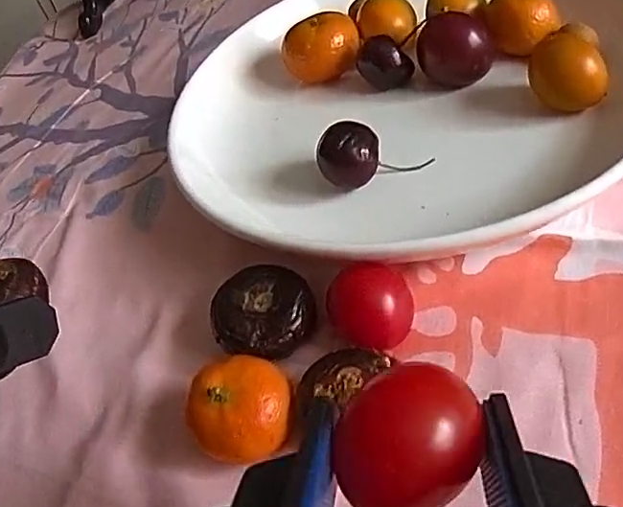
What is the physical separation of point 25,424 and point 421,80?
0.27 m

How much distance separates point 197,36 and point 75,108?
0.382ft

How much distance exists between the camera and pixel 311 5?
0.36 meters

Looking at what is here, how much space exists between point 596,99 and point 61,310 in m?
0.28

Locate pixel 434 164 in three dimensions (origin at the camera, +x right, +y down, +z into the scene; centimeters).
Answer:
(5.5, -4.1, 26.2)

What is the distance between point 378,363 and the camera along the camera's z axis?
0.19 meters

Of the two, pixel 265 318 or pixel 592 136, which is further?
pixel 592 136

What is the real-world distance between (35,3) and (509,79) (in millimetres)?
1540

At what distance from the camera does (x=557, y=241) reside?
0.714ft

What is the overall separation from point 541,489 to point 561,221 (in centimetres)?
16.6

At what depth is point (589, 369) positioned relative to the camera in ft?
0.59

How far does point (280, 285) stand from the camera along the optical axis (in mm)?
226

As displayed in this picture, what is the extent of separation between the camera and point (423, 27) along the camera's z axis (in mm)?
312

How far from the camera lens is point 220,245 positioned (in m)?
0.28

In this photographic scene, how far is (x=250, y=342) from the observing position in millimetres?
215

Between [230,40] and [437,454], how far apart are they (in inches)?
12.05

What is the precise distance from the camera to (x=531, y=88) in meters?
0.28

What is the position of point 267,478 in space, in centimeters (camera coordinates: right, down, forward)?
(-0.8, 3.7, 9.3)

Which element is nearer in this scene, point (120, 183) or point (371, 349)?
point (371, 349)

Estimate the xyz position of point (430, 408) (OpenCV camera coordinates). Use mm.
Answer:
(21, 28, 103)

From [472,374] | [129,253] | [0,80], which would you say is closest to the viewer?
[472,374]

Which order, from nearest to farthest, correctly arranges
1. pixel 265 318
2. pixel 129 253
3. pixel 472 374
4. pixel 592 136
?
pixel 472 374, pixel 265 318, pixel 592 136, pixel 129 253
